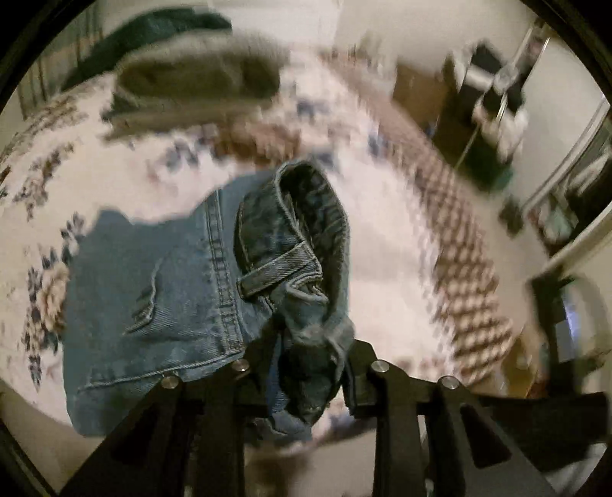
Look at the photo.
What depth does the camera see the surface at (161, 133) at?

32.0 centimetres.

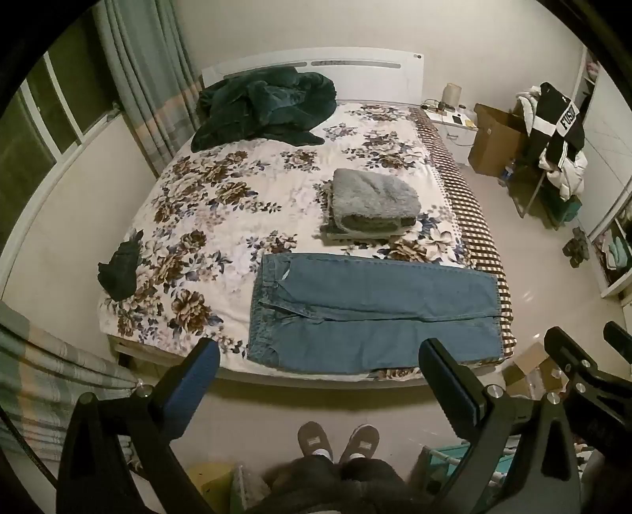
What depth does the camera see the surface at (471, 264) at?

76.6 centimetres.

